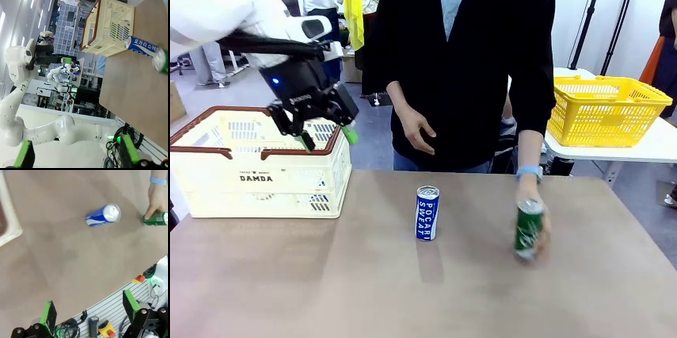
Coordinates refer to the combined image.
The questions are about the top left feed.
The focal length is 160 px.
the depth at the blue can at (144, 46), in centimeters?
about 51.4 cm
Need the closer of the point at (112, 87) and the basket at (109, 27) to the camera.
the basket at (109, 27)
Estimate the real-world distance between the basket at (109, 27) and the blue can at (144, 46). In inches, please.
about 11.6 in
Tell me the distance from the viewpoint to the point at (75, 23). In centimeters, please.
about 610.8 cm
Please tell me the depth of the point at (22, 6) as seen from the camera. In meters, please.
about 3.811 m
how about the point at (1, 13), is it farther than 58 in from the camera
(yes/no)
yes
